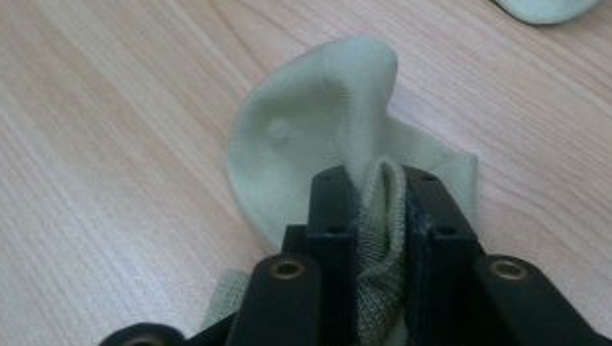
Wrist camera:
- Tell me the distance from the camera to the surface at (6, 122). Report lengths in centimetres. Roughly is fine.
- approximately 14 cm
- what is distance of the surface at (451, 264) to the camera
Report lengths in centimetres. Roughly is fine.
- approximately 7 cm
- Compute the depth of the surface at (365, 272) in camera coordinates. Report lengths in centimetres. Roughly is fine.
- approximately 9 cm
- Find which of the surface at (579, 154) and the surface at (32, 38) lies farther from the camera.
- the surface at (32, 38)
